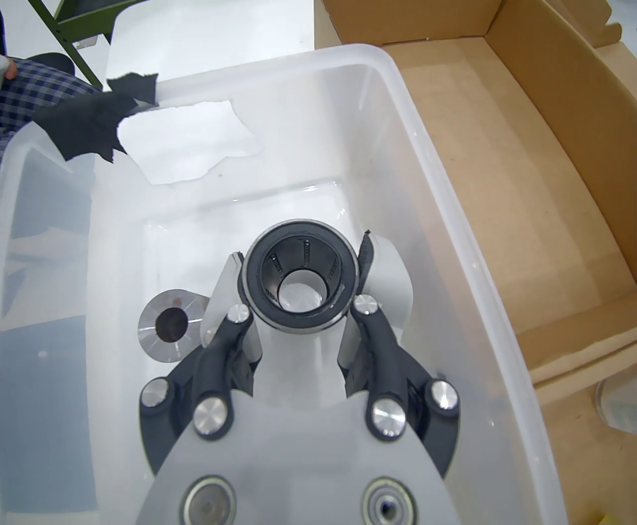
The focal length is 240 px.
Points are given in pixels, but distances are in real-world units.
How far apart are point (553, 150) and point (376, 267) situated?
248mm

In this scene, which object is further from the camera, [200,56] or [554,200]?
[200,56]

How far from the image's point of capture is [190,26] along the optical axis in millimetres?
282

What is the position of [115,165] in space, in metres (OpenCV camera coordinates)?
(-0.117, -0.053, 0.140)

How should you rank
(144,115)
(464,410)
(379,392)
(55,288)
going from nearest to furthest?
(379,392) < (464,410) < (144,115) < (55,288)

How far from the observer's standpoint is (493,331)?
74mm

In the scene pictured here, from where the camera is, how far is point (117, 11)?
21.11 inches

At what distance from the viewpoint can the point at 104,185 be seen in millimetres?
153

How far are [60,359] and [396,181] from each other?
0.865 ft

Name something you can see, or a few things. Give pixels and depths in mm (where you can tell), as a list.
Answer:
- silver disc (172,326): 129 mm
- clear bin (427,148)

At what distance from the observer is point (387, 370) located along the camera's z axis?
6.7 cm

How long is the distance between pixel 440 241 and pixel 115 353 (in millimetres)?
223

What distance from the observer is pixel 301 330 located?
99 millimetres

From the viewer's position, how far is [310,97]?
0.13m

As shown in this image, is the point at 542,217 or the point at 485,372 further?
the point at 542,217

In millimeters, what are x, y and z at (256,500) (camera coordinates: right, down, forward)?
(-10, 50, 44)

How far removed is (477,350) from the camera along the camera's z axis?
0.264 feet

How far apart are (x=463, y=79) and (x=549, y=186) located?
137 mm
